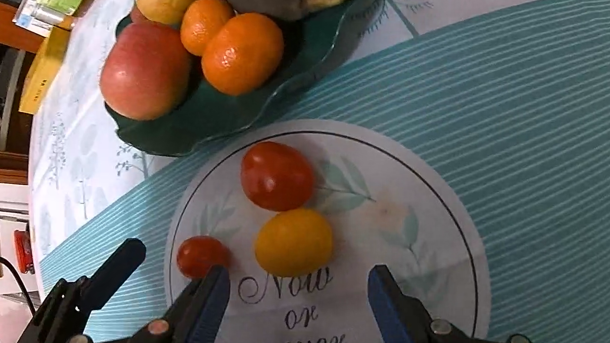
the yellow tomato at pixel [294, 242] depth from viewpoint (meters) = 0.119
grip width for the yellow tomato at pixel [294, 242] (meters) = 0.037
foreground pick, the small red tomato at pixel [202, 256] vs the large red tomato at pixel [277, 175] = large red tomato
